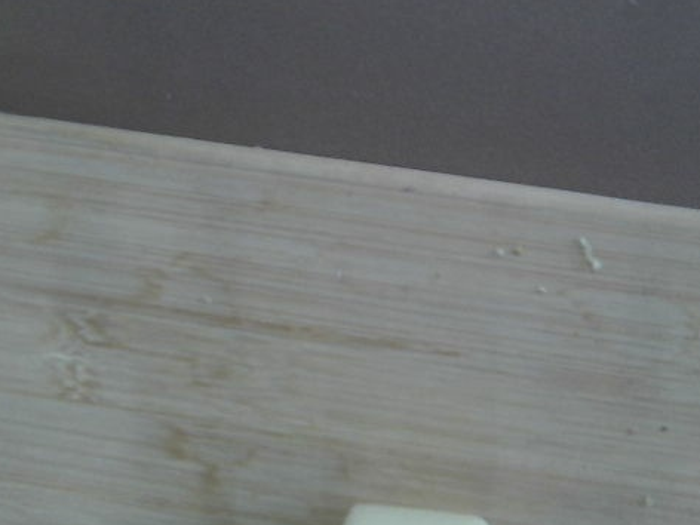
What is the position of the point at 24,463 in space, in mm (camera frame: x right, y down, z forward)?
(-82, 51, 175)

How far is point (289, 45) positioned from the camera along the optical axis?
0.161m

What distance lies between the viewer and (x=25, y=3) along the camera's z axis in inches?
6.47

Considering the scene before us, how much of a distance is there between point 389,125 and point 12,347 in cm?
10.7

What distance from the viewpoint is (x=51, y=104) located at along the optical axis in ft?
0.555

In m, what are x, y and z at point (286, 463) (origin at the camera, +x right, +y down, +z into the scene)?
(-0.016, 0.050, 0.170)

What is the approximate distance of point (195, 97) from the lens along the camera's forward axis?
16.5 cm

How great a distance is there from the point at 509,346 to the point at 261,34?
94 mm

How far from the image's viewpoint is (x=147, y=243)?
16.4cm

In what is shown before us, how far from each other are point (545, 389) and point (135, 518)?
0.107 metres

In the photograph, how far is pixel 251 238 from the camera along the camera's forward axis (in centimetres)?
16.2

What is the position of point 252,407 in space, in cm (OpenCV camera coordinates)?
(-2.4, 3.5, 16.8)

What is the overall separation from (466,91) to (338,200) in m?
0.039

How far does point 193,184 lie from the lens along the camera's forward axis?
16.1cm

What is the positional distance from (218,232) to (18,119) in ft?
0.174

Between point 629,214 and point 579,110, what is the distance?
2.7 centimetres

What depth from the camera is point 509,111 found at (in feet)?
0.524

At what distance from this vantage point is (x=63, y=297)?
0.167m
